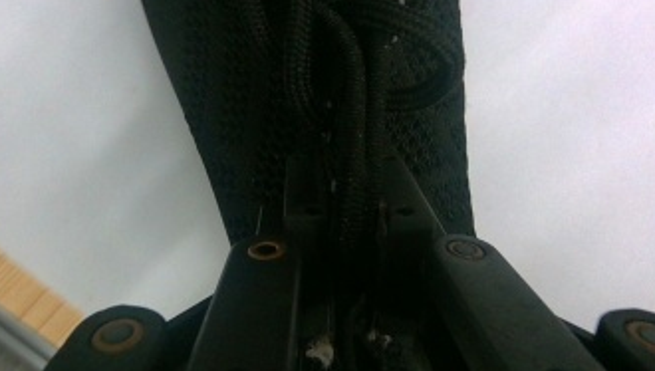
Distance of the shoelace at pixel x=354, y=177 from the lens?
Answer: 8.4 cm.
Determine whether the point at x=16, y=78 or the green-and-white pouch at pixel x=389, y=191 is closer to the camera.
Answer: Not in this picture.
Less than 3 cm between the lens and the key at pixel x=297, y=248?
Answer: No key in this image.
